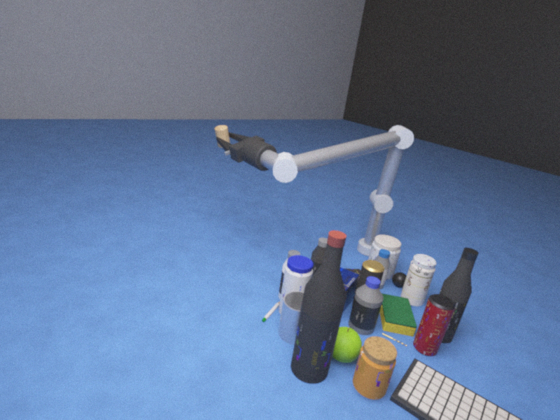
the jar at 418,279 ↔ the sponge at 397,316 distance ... 0.122 m
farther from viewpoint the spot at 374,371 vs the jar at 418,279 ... the jar at 418,279
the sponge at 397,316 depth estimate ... 0.846 m
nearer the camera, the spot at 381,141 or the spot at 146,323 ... the spot at 146,323
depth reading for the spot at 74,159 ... 1.688 m
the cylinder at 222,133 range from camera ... 1.021 m
